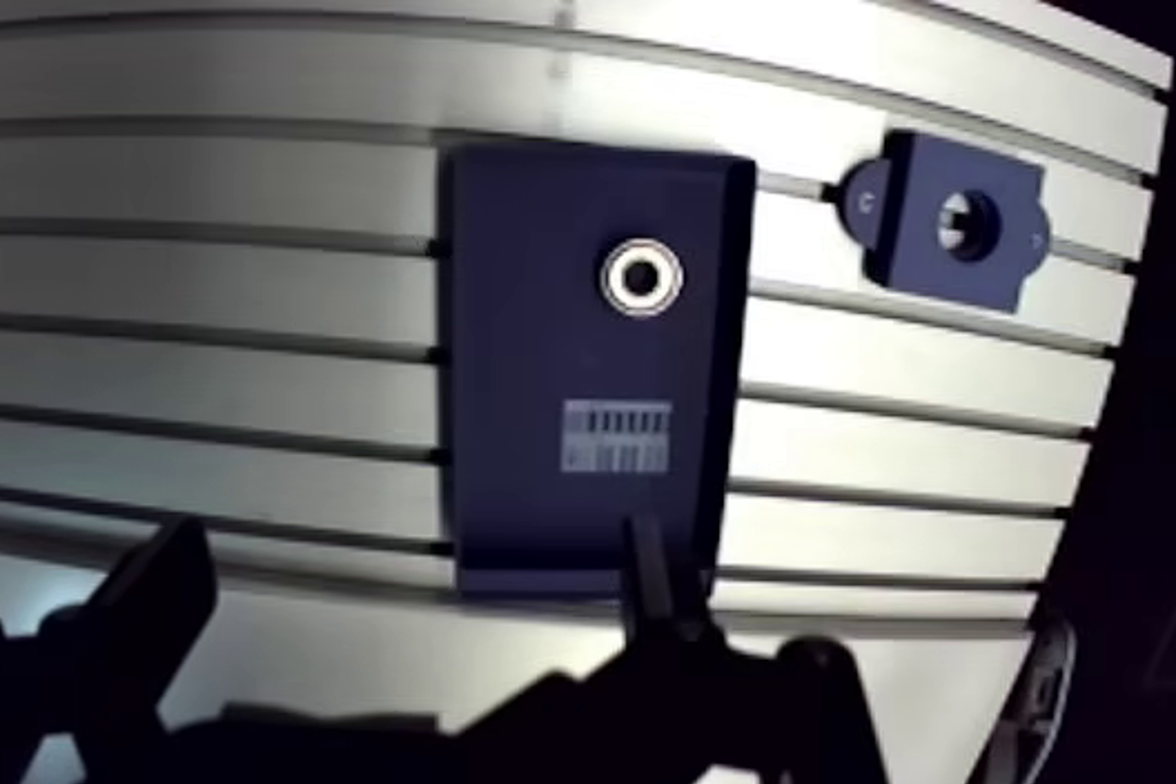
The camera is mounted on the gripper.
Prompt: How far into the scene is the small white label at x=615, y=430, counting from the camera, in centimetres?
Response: 40.2 centimetres.

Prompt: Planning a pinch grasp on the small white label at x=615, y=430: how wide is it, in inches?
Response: 1.4 inches.

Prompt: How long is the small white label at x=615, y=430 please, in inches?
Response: 2.0 inches.

